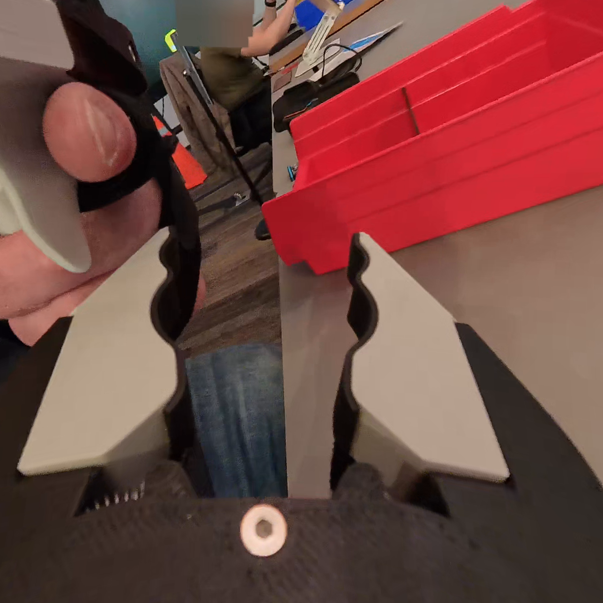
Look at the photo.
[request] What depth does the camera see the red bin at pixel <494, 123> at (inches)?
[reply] Looks like 10.3 inches.
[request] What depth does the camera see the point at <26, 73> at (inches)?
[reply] Looks like 2.5 inches.
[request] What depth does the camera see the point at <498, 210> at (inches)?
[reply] Looks like 12.6 inches.
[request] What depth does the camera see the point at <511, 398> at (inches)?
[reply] Looks like 3.1 inches.
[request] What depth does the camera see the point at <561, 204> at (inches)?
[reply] Looks like 12.2 inches.
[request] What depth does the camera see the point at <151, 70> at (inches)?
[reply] Looks like 122.6 inches.
